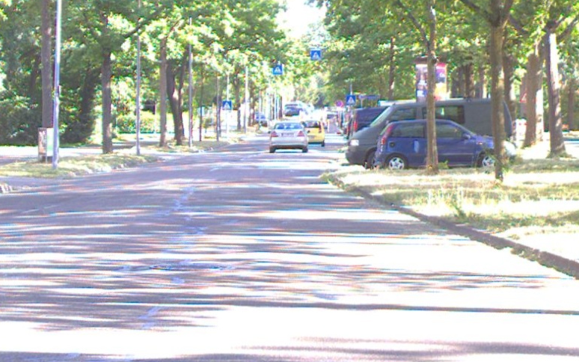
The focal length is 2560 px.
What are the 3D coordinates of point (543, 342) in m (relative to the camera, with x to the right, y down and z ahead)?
(1.76, 1.11, 17.71)

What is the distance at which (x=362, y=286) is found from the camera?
75.7ft

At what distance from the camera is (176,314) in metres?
19.4

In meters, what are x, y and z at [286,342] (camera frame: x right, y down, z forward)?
(-0.02, 1.07, 17.10)

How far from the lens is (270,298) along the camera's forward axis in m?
21.4

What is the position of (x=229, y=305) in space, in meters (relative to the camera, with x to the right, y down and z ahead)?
(-0.48, 0.98, 20.38)

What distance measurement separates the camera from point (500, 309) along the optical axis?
67.8 ft

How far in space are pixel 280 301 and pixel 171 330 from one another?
113 inches

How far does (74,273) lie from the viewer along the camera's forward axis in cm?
2429

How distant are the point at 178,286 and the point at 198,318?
142 inches

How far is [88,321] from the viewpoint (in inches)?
736

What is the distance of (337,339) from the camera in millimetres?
17542

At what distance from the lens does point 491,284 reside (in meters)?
23.7

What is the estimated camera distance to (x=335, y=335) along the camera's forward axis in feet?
58.4
